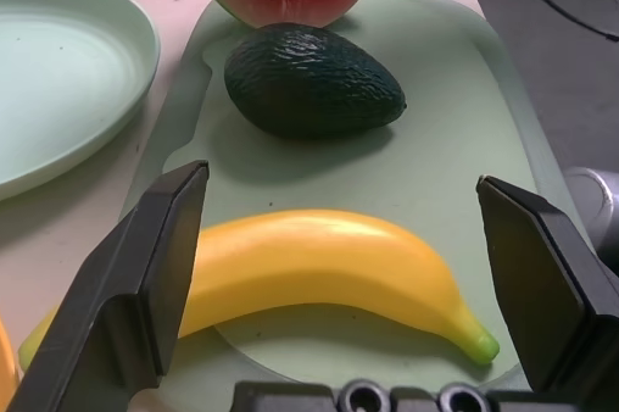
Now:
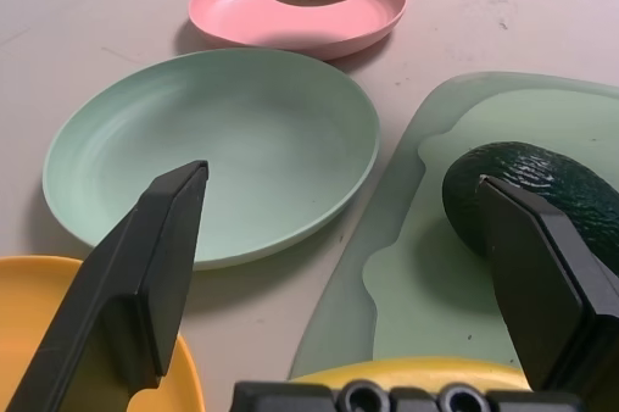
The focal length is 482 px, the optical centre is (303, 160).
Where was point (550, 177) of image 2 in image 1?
[312, 46]
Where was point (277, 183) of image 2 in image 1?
[56, 107]
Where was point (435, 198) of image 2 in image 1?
[224, 95]
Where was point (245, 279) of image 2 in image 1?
[36, 207]
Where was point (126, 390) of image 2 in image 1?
on the gripper
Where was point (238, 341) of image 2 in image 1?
[38, 266]
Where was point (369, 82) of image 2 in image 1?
[147, 0]
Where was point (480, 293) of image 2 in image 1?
[275, 166]
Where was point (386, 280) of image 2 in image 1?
hidden
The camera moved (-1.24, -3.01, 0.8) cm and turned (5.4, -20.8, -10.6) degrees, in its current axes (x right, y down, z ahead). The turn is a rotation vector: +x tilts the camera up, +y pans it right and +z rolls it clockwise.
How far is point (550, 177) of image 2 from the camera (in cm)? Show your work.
Match in image 1: (312, 46)
Lens distortion: small
Corrected for the turn = (312, 46) rotated by (-5.4, 20.8, 10.6) degrees = (512, 107)
Parallax in y = 107 - 177 = -70 px
Pixels from centre = 107 - 160 = -53 px
Depth = (focal length × move down - pixels from centre × move ahead) / parallax = (482 × (-3.01) - (-53) × 0.8) / (-70) = (-1450.82 - (-42.4)) / (-70) = -1408.42 / (-70) = 20.1 cm
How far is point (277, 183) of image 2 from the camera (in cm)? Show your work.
Match in image 1: (56, 107)
Lens distortion: small
Corrected for the turn = (56, 107) rotated by (-5.4, 20.8, 10.6) degrees = (258, 131)
Parallax in y = 131 - 183 = -52 px
Pixels from centre = 131 - 160 = -29 px
Depth = (focal length × move down - pixels from centre × move ahead) / parallax = (482 × (-3.01) - (-29) × 0.8) / (-52) = (-1450.82 - (-23.2)) / (-52) = -1427.62 / (-52) = 27.5 cm
